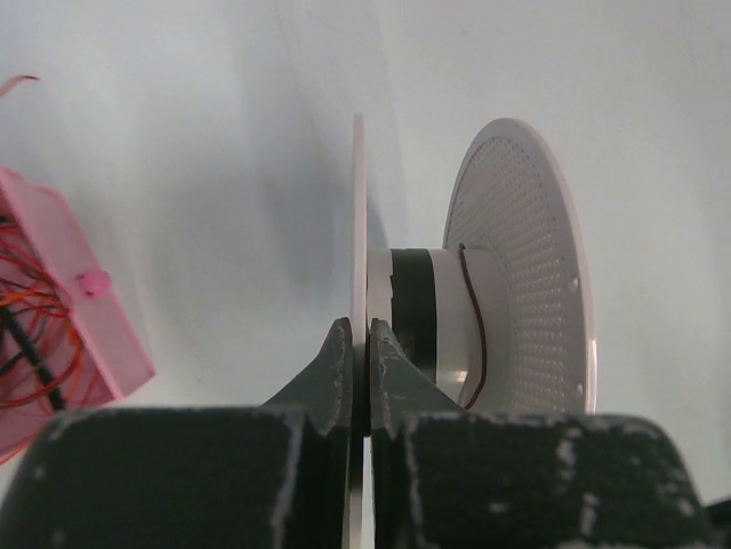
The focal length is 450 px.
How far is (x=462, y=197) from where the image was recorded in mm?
248

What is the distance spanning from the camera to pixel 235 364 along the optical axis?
1.110 feet

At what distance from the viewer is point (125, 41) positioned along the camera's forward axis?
33.6 centimetres

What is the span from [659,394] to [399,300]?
35.2 cm

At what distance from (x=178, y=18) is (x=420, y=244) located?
0.846 ft

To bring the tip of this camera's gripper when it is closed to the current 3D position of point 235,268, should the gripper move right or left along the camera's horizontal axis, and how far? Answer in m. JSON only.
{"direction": "left", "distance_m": 0.099}

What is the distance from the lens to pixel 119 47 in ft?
1.099

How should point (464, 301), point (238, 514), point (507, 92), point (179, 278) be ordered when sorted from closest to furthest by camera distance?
1. point (238, 514)
2. point (464, 301)
3. point (179, 278)
4. point (507, 92)

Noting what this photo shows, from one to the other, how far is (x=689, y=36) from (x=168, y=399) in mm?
580

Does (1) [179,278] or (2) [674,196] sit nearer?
(1) [179,278]

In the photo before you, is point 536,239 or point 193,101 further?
point 193,101

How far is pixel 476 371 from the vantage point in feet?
0.619

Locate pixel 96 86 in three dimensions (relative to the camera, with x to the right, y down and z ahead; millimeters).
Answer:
(-201, -137, 330)

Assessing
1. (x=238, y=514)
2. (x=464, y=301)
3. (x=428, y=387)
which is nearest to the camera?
(x=238, y=514)

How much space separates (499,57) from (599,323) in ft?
0.834

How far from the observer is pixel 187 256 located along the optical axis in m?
0.336

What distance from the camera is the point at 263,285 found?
0.345m

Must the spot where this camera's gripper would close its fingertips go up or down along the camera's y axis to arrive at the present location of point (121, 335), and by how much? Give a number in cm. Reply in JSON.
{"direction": "down", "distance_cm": 2.5}

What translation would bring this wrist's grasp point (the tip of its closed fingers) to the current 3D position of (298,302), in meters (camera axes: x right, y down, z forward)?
(-0.052, 0.006, 0.201)

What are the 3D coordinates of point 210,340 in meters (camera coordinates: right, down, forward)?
(-0.118, 0.052, 0.336)

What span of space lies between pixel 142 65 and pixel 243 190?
0.119 metres

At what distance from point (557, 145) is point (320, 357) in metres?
0.372

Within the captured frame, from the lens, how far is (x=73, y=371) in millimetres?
269

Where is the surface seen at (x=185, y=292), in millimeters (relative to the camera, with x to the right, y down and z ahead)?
(-136, 15, 334)

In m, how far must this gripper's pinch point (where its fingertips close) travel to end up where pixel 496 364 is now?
0.069

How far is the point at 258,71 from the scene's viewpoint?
354 millimetres

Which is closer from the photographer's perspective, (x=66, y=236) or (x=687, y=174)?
(x=66, y=236)
